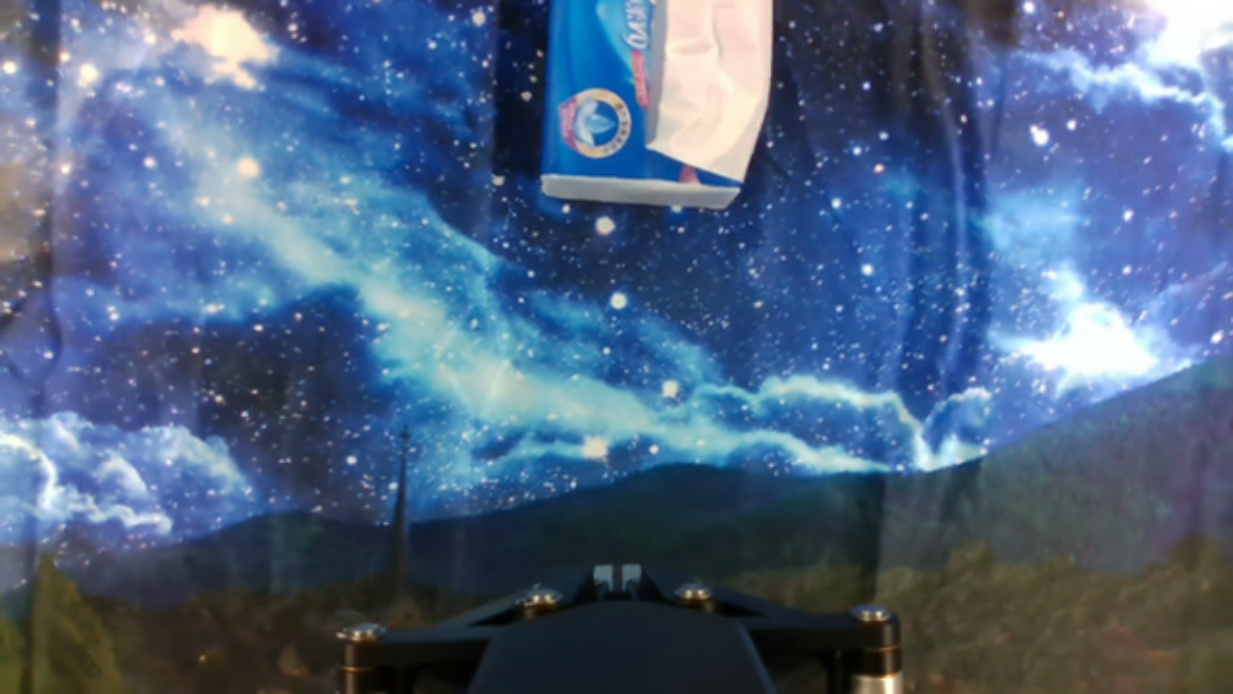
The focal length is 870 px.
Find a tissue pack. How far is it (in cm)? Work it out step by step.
Position in the image: (657, 68)
Opposite edges: (547, 95), (763, 105)
Size in the image = √((763 - 547)² + (105 - 95)²) = 216 px
Physical size ≈ 9.8 cm
Distance = focal length · physical size / size in the image = 870 · 9.8 / 216 = 39.5 cm
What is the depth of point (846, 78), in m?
0.450
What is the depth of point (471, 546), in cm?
43.7
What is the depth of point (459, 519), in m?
0.437
